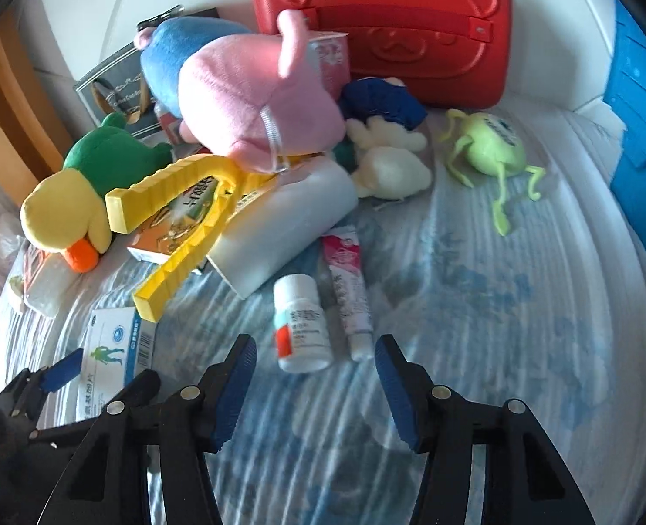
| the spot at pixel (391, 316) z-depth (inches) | 5.9 |
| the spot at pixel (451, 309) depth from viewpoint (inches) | 5.8 |
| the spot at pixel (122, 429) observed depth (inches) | 2.0 |
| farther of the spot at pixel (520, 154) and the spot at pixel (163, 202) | spot at pixel (520, 154) |
